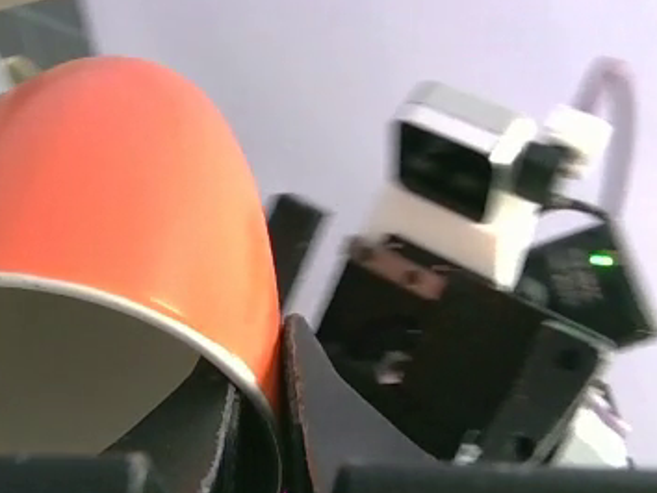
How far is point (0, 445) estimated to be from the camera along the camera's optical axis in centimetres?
14.1

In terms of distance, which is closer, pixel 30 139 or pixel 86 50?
pixel 30 139

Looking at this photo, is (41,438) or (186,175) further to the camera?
(41,438)

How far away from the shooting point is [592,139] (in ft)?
0.922

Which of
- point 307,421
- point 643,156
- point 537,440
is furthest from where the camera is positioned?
point 643,156

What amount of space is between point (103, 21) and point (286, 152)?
0.284 meters

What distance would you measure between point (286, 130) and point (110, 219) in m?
0.762

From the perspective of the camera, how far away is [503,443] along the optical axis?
0.797ft

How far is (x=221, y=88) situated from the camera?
86.1cm

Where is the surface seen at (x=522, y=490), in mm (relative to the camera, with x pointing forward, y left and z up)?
(35, -9, -11)

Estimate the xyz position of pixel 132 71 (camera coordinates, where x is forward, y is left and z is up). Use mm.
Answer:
(147, 40, 36)

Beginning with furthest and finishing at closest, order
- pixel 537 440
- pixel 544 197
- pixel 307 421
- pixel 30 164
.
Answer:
pixel 544 197 > pixel 537 440 > pixel 30 164 > pixel 307 421

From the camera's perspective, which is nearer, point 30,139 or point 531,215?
point 30,139

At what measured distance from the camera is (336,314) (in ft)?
0.980

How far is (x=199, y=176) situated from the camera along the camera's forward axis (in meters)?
0.126

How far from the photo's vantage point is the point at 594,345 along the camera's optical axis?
9.65 inches

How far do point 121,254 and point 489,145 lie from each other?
175mm

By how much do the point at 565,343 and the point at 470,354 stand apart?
35mm

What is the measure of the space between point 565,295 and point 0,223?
0.902 feet

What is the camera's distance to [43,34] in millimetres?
715

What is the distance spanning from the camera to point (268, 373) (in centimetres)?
11.1

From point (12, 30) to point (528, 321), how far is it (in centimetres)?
58.7

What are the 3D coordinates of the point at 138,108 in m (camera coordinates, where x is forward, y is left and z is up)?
(0.132, 0.035, 0.026)
